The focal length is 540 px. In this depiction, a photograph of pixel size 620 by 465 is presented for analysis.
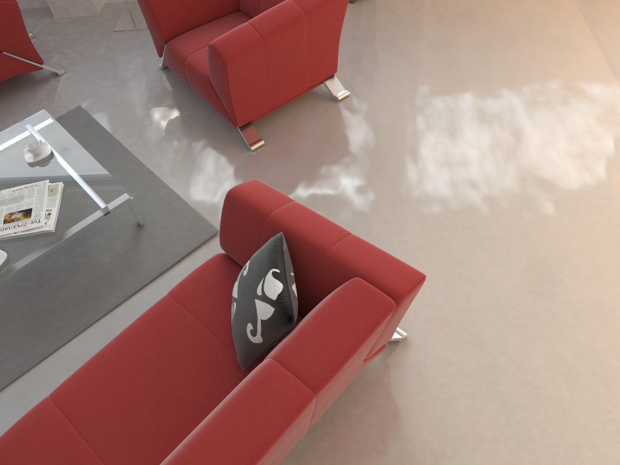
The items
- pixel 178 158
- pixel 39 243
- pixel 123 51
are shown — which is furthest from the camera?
pixel 123 51

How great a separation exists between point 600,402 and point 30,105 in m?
4.03

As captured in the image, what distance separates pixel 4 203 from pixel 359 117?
2144 mm

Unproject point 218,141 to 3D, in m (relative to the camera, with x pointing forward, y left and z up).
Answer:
(3.50, 0.59, 0.59)

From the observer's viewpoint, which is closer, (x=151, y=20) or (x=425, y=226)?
(x=425, y=226)

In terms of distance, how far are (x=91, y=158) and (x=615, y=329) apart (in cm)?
285

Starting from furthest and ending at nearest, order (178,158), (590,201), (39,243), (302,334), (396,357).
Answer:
(178,158)
(590,201)
(39,243)
(396,357)
(302,334)

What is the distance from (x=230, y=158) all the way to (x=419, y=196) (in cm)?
120

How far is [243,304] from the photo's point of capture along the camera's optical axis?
2.05 m

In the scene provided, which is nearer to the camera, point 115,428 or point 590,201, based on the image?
point 115,428

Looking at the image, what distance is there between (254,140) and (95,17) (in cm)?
233

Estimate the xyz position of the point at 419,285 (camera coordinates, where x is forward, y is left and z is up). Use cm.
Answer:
(189, -39, -19)

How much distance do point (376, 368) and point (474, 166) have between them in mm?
1405

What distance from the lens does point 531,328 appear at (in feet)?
8.17

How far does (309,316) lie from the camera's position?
1833 millimetres

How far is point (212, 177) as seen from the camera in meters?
3.30

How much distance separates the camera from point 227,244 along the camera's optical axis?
2365mm

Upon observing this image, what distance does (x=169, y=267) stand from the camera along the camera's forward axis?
9.47ft

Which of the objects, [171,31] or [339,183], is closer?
[339,183]

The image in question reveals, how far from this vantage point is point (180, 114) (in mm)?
3715

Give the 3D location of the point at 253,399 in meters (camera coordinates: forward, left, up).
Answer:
(1.64, 0.17, -0.51)

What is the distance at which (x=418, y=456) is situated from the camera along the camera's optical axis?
2191 millimetres

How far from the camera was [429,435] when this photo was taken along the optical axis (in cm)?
224
